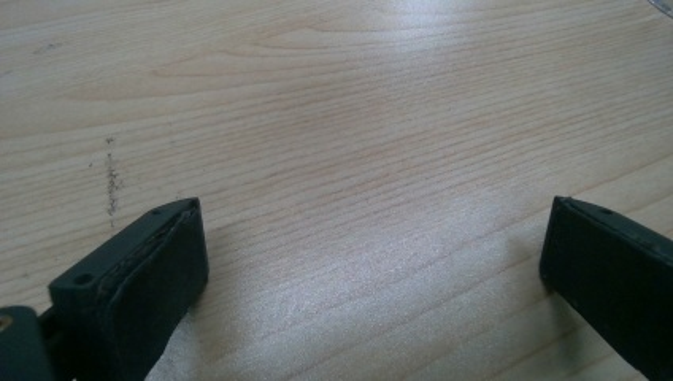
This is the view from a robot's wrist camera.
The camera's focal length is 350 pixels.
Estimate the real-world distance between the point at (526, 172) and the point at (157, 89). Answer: Roughly 5.3 inches.
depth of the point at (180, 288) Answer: Roughly 2.9 inches.
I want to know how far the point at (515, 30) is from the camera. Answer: Roughly 5.6 inches.
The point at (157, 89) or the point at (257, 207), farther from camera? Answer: The point at (157, 89).
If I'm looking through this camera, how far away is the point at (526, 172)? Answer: Roughly 4.5 inches.
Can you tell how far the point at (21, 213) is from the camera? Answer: Roughly 4.3 inches.
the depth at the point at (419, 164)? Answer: Roughly 4.5 inches.
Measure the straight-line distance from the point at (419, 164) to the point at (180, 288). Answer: Roughly 3.1 inches.
